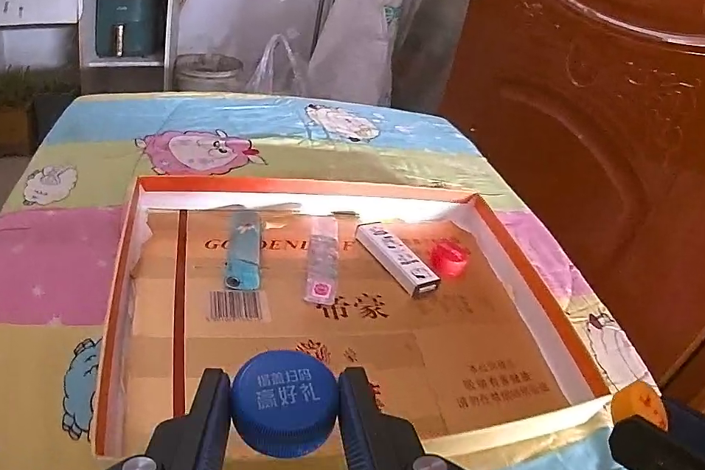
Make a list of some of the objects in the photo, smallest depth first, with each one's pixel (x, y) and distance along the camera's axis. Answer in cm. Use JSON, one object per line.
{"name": "orange bottle cap", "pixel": [638, 398], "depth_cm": 12.8}
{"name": "blue plastic packet", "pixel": [243, 249], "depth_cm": 30.7}
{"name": "white small box", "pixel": [414, 274], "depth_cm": 31.2}
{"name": "red bottle cap", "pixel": [448, 260], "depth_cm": 33.7}
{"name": "white plastic sack", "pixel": [279, 70], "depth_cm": 123.0}

